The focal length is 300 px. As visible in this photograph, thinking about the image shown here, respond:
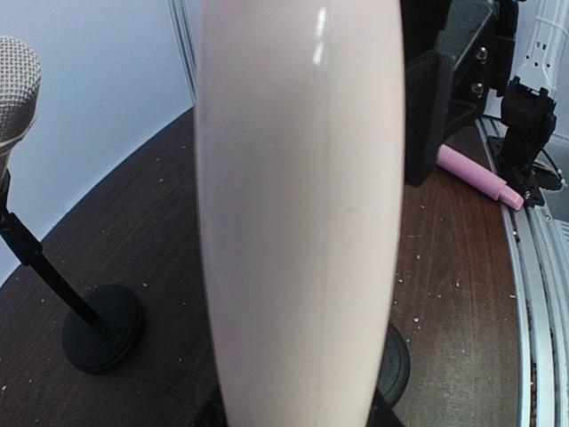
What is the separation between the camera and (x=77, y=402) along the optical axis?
21.5 centimetres

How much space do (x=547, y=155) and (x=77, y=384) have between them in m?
0.80

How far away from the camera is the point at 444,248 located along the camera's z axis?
319 millimetres

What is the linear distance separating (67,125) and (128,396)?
500mm

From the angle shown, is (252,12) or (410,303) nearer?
(252,12)

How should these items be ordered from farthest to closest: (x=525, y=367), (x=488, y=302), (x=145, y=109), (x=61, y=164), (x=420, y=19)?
(x=145, y=109) → (x=61, y=164) → (x=488, y=302) → (x=525, y=367) → (x=420, y=19)

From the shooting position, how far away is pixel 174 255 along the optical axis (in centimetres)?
35.4

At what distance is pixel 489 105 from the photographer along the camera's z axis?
21.50 inches

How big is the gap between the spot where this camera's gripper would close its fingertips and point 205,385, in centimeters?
18.5

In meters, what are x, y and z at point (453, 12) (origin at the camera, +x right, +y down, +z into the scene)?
(0.068, -0.088, 0.092)

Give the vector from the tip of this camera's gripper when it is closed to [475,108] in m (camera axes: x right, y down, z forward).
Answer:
(0.094, -0.112, 0.035)

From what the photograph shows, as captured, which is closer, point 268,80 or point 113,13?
point 268,80

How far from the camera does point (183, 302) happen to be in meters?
0.30

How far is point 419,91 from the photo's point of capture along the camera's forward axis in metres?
0.10

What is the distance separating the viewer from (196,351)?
0.26 metres

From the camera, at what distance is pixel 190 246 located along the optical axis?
1.191 feet

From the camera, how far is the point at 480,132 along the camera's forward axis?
0.51 m

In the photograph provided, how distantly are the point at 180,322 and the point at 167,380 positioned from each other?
0.06 m

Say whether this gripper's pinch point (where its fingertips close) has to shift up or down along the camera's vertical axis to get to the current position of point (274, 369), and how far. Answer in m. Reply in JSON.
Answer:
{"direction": "up", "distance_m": 0.024}

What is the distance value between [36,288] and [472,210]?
2.098 feet

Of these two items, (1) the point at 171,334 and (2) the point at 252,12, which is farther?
(1) the point at 171,334

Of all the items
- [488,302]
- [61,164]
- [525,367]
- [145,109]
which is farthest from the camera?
[145,109]

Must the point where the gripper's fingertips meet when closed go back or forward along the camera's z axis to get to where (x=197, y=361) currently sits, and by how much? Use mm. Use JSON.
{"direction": "forward", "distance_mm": 159}

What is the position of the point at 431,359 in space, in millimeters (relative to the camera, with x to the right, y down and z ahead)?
(125, 123, 230)

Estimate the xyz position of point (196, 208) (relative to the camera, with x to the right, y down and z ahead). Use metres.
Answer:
(-0.139, -0.020, 0.417)

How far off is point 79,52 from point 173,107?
1.029 feet

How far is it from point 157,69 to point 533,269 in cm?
84.3
